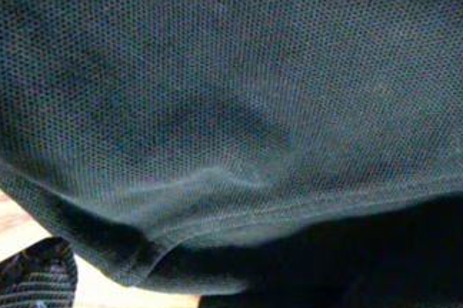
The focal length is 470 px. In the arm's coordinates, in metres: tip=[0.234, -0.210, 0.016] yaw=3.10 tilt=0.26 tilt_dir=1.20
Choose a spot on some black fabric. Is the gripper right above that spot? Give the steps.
Black fabric: at (249, 43)
Going straight down, the gripper lands at: (300, 167)
Offset right in the image ≈ -0.011 m
Offset up in the image ≈ 0.035 m
Image right, in the arm's axes = (cos(yaw), sin(yaw)) = (cos(3.10), sin(3.10)) = (-0.999, 0.042)
Image up, in the arm's axes = (-sin(yaw), cos(yaw)) = (-0.042, -0.999)
Move = offset right * image right + offset up * image up = -0.011 * (-0.999, 0.042) + 0.035 * (-0.042, -0.999) = (0.010, -0.035) m
Target = tip + move = (0.234, -0.210) + (0.010, -0.035) = (0.244, -0.245) m
Distance to move = sqrt(0.010^2 + (-0.035)^2) = 0.036 m
Lined up (within 0.02 m)? 0.036 >= 0.02, so no
